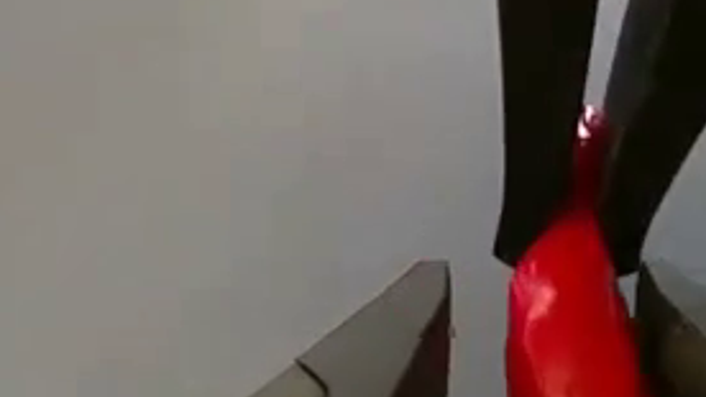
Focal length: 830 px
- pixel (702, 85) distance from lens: 9 cm
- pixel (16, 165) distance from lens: 18 cm
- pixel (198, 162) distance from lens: 17 cm
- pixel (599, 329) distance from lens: 9 cm
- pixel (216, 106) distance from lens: 18 cm
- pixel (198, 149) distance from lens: 17 cm
